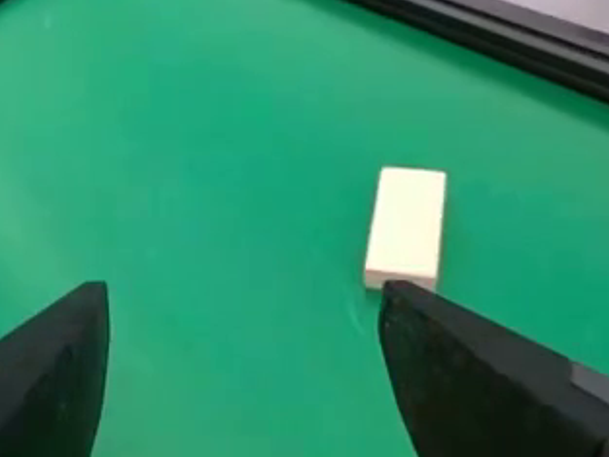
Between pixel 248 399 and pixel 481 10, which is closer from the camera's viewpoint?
pixel 248 399

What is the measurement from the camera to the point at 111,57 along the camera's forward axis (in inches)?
16.33

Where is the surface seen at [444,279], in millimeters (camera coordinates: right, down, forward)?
(59, 22, 293)

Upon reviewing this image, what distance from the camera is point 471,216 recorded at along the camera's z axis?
312 mm

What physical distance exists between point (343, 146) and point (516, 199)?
0.087m

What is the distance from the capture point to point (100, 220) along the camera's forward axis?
12.83 inches

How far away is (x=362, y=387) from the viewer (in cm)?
26.4

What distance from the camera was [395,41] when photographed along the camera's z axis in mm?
395

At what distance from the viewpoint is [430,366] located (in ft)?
0.305

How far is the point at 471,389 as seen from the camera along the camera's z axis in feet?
0.273

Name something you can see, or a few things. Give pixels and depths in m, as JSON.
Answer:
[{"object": "plain tan block", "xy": [409, 226], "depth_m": 0.292}]

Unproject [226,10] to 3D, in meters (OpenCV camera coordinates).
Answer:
(-0.055, -0.154, 0.435)

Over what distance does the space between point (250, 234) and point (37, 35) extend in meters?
0.260

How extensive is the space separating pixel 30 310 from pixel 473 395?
10.33 inches

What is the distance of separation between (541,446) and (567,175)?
272mm

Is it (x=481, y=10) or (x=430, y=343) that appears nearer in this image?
(x=430, y=343)

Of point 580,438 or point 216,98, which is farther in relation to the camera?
point 216,98

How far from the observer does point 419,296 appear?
10.2 centimetres
